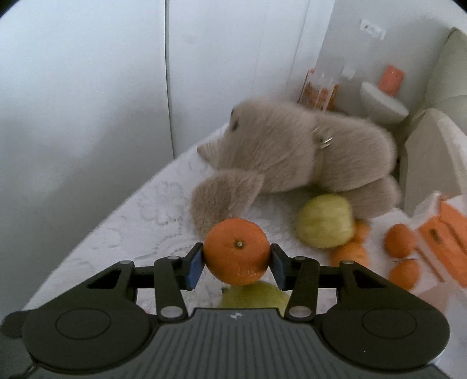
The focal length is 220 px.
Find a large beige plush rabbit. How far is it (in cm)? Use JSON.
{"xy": [273, 146], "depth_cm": 19.2}
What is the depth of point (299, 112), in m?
0.190
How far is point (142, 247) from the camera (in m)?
0.205
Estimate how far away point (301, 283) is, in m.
0.071
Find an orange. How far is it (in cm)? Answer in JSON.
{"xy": [237, 249], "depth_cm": 10.9}
